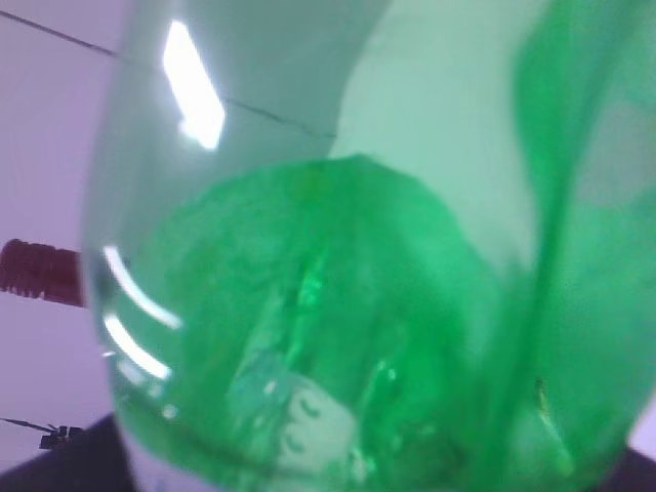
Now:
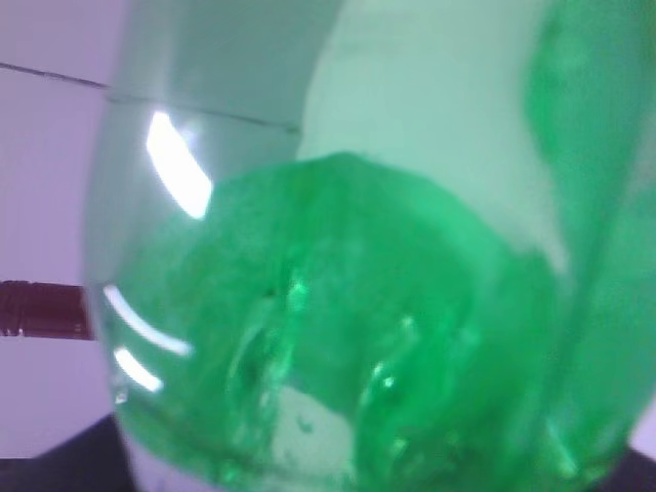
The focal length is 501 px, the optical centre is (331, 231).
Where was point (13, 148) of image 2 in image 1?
[49, 113]
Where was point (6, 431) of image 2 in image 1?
out of view
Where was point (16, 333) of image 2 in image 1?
[37, 296]
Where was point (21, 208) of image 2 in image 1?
[47, 173]
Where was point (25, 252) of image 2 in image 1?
[44, 217]
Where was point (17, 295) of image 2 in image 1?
[46, 260]
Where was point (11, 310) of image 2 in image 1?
[39, 273]
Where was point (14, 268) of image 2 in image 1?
[31, 230]
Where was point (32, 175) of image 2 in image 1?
[63, 143]
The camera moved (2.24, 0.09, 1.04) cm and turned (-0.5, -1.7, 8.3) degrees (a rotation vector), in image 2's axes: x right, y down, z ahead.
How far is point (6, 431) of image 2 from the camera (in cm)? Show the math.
In image 1: out of view, so can't triangulate
Estimated depth ≈ 43.7 cm
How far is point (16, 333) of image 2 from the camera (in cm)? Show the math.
In image 1: (37, 296)
Lens distortion: small
Without the rotation = (37, 296) rotated by (0.5, 1.7, -8.3) degrees = (69, 330)
Parallax in x = 69 − 16 = 53 px
Pixels from centre = 69 − 331 = -262 px
Depth = (focal length × move right − pixels from centre × move ahead) / parallax = (501 × 2.24 − (-262) × 1.04) / 53 = (1122.24 − (-272.48)) / 53 = 1394.72 / 53 = 26.3 cm
